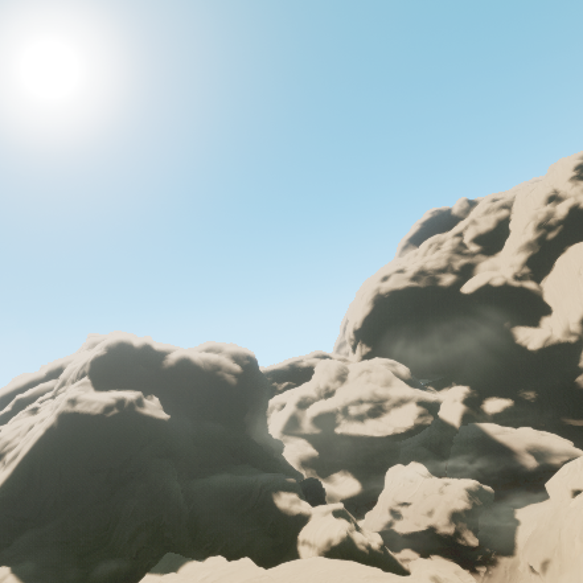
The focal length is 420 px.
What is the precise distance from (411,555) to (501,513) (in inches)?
647

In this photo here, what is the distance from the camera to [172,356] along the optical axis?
72.6 metres

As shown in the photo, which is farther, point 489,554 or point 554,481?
point 554,481

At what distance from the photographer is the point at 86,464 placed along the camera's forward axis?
156ft

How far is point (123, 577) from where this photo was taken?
4042 cm

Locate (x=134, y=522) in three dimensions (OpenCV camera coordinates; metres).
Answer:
(-16.70, 24.28, 44.66)

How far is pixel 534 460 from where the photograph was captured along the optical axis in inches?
2949

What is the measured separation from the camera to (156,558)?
142 feet

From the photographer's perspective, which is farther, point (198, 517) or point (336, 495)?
point (336, 495)

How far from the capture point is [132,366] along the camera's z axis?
67.0 metres

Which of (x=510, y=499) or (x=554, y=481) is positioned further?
(x=510, y=499)

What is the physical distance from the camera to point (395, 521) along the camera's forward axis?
63.0 metres

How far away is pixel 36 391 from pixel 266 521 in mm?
41586

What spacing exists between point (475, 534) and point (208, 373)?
44606mm

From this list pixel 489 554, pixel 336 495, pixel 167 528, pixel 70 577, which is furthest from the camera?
pixel 336 495

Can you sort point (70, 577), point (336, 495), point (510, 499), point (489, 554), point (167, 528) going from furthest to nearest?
point (336, 495), point (510, 499), point (489, 554), point (167, 528), point (70, 577)

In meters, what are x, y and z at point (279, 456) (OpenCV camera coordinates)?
(-2.49, 27.98, 73.22)

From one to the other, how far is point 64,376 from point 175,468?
1011 inches

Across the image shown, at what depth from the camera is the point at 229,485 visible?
55.3m

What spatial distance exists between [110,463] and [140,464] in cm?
463

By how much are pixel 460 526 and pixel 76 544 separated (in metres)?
46.5

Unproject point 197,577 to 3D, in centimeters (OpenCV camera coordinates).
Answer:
(-810, 2397, 3649)

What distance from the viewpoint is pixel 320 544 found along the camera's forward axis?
4623 cm
